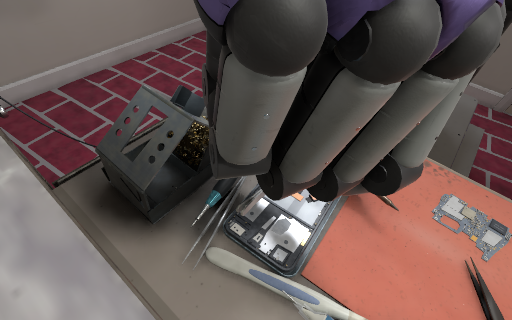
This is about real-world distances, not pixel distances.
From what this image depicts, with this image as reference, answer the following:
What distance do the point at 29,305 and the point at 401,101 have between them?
0.149 metres

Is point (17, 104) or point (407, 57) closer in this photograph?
point (407, 57)

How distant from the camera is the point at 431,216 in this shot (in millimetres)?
270

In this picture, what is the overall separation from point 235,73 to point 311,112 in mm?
35

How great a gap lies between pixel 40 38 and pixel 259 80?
1.758 m

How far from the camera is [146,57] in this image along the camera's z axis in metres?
1.764

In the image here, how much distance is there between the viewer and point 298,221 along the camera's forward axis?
25.3cm

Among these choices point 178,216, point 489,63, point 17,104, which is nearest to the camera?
point 178,216

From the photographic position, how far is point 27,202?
0.109 metres

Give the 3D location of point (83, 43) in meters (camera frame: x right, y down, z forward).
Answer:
(-0.971, -0.656, 1.486)

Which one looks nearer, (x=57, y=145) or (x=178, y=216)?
(x=178, y=216)

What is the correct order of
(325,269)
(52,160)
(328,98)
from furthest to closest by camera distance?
(52,160), (325,269), (328,98)

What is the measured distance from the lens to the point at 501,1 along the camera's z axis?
0.088 metres

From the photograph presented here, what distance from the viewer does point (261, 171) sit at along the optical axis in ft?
0.396

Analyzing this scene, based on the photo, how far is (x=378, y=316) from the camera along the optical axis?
206mm

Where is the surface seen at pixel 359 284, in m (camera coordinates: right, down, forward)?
(0.087, 0.104, 0.221)

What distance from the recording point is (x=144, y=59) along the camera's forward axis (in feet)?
5.727

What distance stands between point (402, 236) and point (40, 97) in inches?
70.68

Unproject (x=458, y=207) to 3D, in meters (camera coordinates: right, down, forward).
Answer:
(0.213, 0.050, 0.278)

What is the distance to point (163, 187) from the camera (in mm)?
271

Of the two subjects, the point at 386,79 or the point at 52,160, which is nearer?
the point at 386,79

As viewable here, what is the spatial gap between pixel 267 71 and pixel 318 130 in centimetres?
3.9

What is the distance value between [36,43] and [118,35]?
0.428 m
